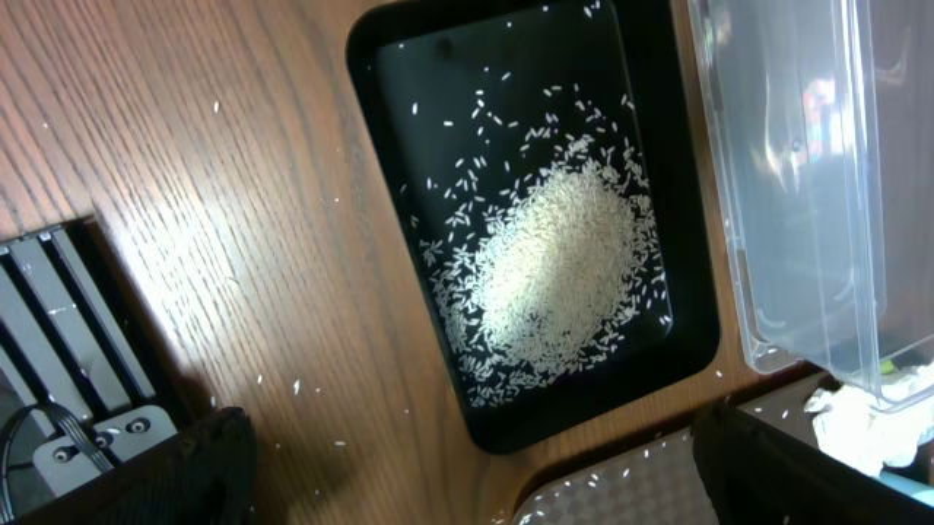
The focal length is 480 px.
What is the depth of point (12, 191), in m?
0.249
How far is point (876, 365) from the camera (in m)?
0.277
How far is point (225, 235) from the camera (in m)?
0.278
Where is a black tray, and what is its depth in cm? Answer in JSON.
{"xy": [426, 45], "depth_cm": 27.9}
